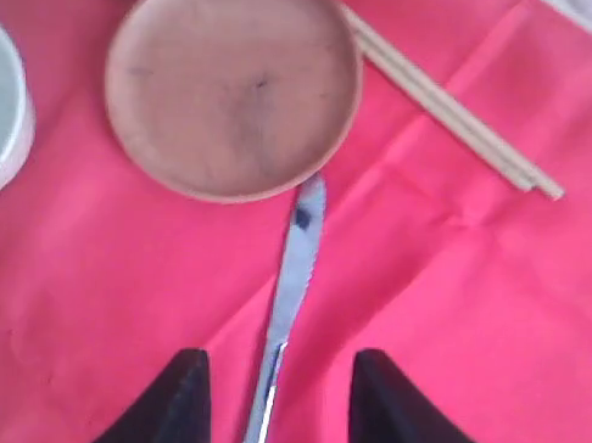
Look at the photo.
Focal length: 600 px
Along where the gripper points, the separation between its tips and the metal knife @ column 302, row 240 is 8.1 inches.
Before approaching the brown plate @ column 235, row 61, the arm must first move 0.9 inches to the left and 1.6 inches up.
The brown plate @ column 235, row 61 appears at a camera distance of 13.9 inches.
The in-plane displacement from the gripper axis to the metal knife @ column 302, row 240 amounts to 0.6 inches to the right and 1.9 inches down.
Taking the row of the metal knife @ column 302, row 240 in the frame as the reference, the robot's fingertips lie below it.
